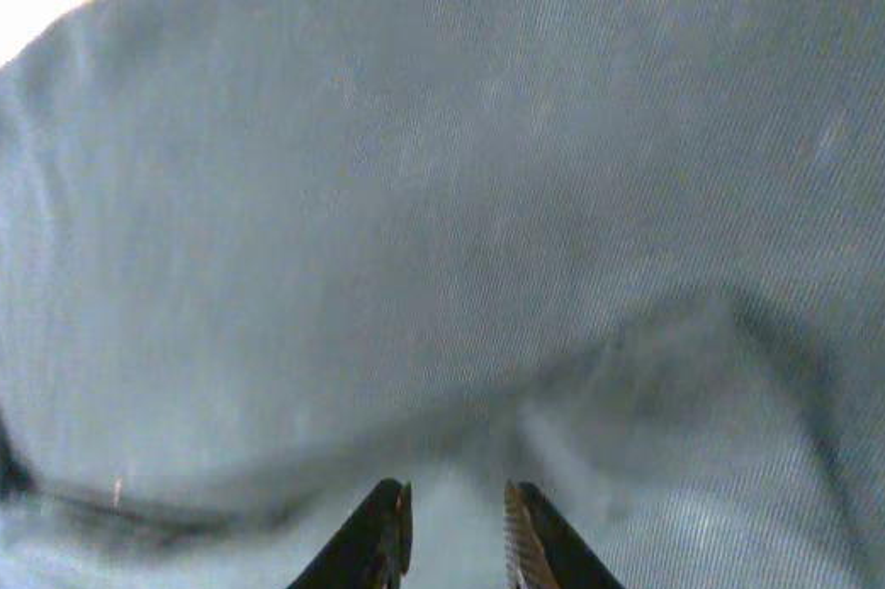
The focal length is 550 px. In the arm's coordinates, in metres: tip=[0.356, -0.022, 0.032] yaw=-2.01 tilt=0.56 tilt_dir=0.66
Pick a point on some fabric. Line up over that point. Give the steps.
Fabric: pixel (452, 245)
Spot straight below the gripper: (544, 420)
Offset right in the picture ~ -0.025 m
Offset up in the picture ~ 0.040 m
Picture right, in the arm's axes = (cos(yaw), sin(yaw)) = (cos(-2.01), sin(-2.01)) = (-0.425, -0.905)
Picture up, in the arm's axes = (-sin(yaw), cos(yaw)) = (0.905, -0.425)
Move = offset right * picture right + offset up * picture up = -0.025 * (-0.425, -0.905) + 0.040 * (0.905, -0.425) = (0.047, 0.006) m
New position = tip + move = (0.356, -0.022) + (0.047, 0.006) = (0.403, -0.016) m
Length of the move = sqrt(0.047**2 + 0.006**2) = 0.047 m
Lined up already (within 0.02 m)? 0.047 >= 0.02, so no
